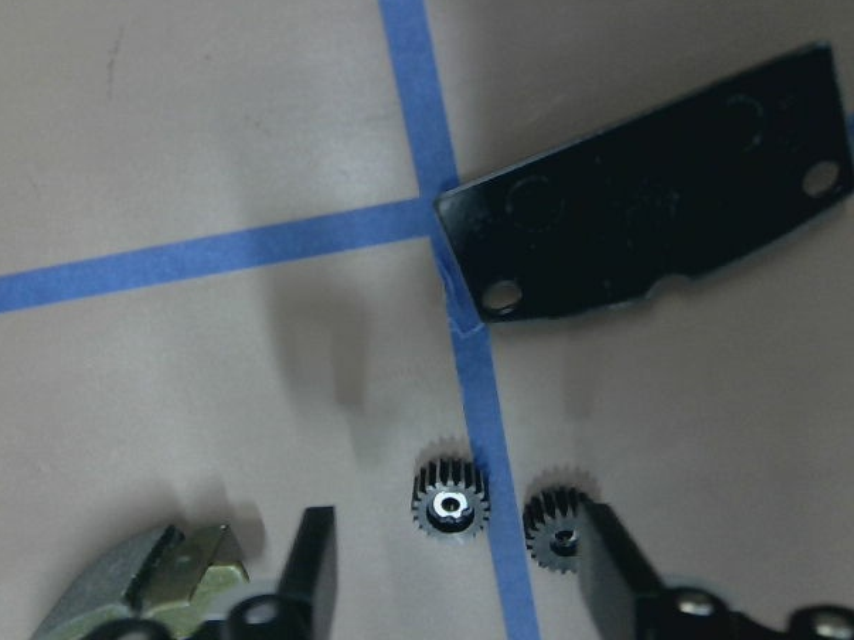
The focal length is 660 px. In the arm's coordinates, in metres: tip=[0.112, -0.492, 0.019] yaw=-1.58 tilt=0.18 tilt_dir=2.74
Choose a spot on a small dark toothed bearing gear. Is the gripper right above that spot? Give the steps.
Small dark toothed bearing gear: pixel (449, 504)
Going straight down, the gripper lands at: (455, 492)
Offset right in the picture ≈ -0.002 m
Offset up in the picture ≈ -0.006 m
Picture right, in the arm's axes = (cos(yaw), sin(yaw)) = (cos(-1.58), sin(-1.58)) = (-0.009, -1.000)
Picture up, in the arm's axes = (-sin(yaw), cos(yaw)) = (1.000, -0.009)
Move = offset right * picture right + offset up * picture up = -0.002 * (-0.009, -1.000) + (-0.006) * (1.000, -0.009) = (-0.006, 0.002) m
New position = tip + move = (0.112, -0.492) + (-0.006, 0.002) = (0.106, -0.490) m
Length of the move = sqrt((-0.006)^2 + 0.002^2) = 0.006 m
Lined up (within 0.02 m)? 0.006 < 0.02, so yes
